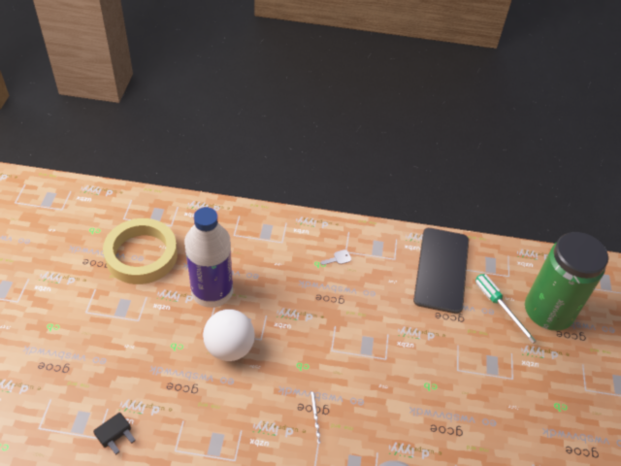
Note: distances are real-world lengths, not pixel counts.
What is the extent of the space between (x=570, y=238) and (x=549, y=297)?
8.5cm

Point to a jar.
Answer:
[566,281]

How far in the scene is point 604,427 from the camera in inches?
36.75

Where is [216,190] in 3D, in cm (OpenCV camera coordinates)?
(-26.6, -12.0, 206.5)

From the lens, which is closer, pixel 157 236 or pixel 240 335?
pixel 240 335

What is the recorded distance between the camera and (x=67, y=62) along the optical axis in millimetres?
2172

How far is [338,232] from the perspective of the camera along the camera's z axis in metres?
1.112

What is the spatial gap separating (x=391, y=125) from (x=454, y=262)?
4.129 ft

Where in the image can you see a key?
[338, 258]

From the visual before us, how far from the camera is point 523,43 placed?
8.488ft

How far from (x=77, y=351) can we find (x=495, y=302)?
58.0cm

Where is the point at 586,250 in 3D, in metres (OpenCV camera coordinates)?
(0.355, 0.023, 0.933)

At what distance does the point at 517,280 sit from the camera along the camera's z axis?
1074 mm

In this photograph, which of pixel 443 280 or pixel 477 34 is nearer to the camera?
pixel 443 280

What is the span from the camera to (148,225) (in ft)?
3.507

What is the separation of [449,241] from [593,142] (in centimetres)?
139.1

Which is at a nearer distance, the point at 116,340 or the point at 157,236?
the point at 116,340

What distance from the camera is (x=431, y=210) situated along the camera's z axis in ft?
6.772

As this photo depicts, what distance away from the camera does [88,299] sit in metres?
1.011
